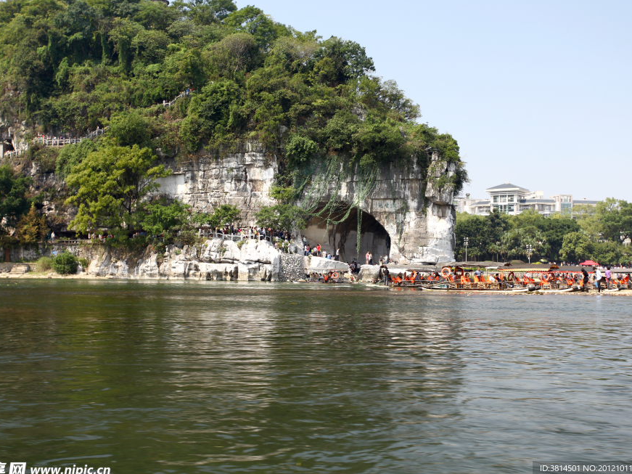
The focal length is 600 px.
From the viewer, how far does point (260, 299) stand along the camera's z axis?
24.2 metres

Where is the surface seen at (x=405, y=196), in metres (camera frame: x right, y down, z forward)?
(7.51, -3.39, 49.46)

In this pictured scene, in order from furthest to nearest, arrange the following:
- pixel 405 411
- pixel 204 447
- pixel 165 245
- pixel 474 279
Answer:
pixel 165 245 > pixel 474 279 > pixel 405 411 > pixel 204 447

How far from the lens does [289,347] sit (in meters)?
11.8

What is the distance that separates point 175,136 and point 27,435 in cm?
4651

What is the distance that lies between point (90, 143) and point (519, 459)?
50.9m

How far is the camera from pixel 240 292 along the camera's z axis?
29.1 metres

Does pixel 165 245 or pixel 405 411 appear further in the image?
pixel 165 245

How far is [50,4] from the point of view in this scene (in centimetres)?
6170

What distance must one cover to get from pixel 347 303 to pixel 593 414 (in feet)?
52.7

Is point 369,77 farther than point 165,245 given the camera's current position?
Yes

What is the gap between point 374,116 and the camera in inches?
1963

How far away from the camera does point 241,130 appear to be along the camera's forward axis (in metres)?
49.6

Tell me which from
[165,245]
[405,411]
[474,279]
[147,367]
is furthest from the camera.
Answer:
[165,245]

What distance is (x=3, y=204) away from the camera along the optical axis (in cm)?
4883

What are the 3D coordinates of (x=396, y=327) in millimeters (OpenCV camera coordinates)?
(2049, 2304, 15085)

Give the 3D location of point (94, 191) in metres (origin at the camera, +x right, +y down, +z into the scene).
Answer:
(-16.58, -3.43, 44.98)

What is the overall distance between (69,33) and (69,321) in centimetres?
5232

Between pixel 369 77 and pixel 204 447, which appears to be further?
pixel 369 77

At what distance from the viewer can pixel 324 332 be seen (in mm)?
14023

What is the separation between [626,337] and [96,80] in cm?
5490

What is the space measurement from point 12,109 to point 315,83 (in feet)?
101

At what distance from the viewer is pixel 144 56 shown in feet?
192
